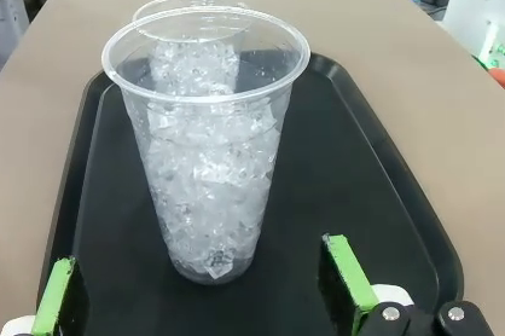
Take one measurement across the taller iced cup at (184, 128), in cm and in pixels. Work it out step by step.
Physical span ≈ 12.3 cm
Edges: (158, 222), (219, 6)
Apparent span = √((219 − 158)² + (222 − 6)²) = 224 px
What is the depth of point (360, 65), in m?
0.47
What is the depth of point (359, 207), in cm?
30.8
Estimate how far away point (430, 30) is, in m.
0.56
